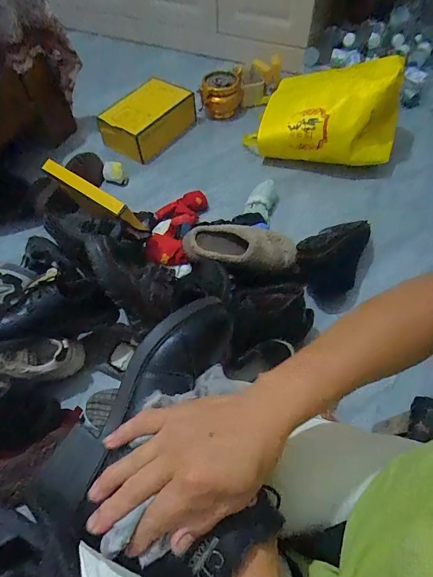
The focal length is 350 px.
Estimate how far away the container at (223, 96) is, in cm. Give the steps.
Edge pixels: (220, 70), (220, 120)
Actual span: about 18.0 cm
Span in the image = 120 - 70 = 50 px
Distance = focal length * actual span / span in the image = 350 * 18.0 / 50 = 126.0 cm
